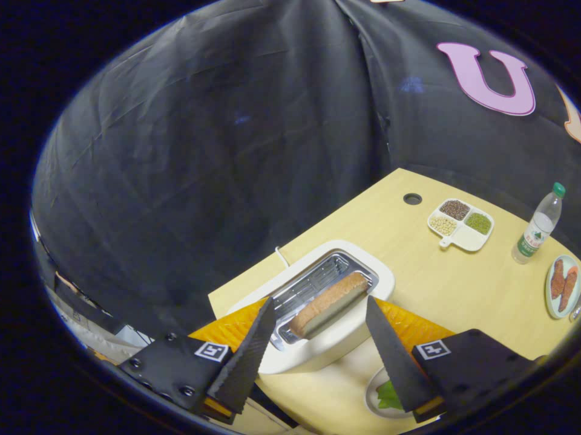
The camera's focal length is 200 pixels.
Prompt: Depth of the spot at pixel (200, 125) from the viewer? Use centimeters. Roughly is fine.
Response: 51 cm.

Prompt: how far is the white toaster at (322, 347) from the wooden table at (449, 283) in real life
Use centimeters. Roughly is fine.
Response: 29 cm.

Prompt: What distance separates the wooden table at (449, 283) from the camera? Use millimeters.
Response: 263 mm.

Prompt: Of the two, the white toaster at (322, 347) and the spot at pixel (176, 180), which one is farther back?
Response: The spot at pixel (176, 180).

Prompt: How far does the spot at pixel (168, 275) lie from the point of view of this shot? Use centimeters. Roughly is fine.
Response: 72 cm.

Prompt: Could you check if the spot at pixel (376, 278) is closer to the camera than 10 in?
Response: Yes.

